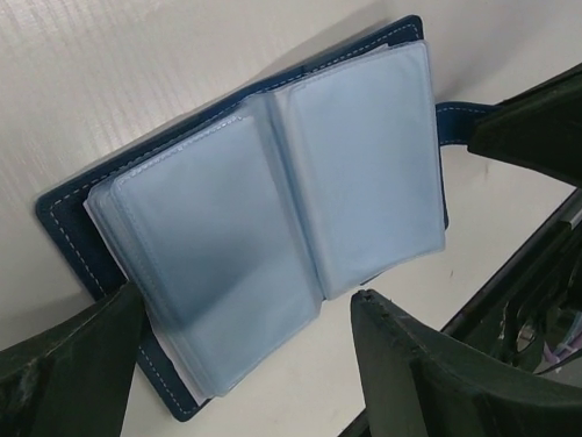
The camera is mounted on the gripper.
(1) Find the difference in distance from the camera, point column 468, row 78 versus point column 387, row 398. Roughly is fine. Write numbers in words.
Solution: One hundred forty-three millimetres
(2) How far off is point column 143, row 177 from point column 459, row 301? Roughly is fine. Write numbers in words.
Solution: Two hundred forty-one millimetres
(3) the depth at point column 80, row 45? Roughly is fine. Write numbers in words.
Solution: One hundred twenty-six millimetres
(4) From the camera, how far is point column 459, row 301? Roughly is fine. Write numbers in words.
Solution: Three hundred seven millimetres
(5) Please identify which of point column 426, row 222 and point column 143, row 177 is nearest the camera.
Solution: Point column 143, row 177
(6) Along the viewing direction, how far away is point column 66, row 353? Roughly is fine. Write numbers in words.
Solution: Eighty-nine millimetres
